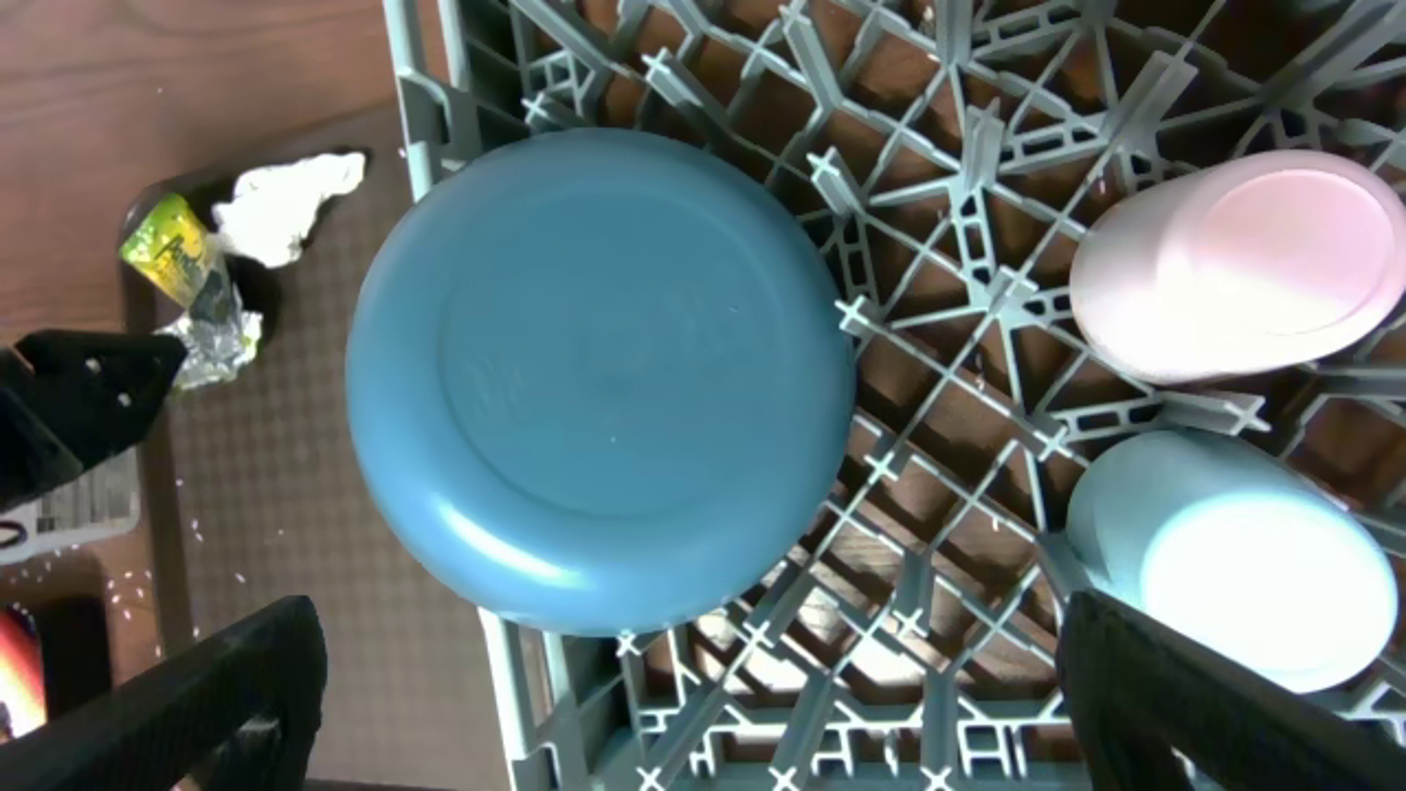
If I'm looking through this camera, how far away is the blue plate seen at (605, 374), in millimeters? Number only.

245

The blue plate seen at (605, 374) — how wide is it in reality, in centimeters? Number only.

18.2

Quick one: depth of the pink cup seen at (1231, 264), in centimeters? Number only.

19.2

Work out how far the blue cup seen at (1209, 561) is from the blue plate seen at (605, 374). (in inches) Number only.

7.4

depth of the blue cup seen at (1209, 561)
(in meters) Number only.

0.197

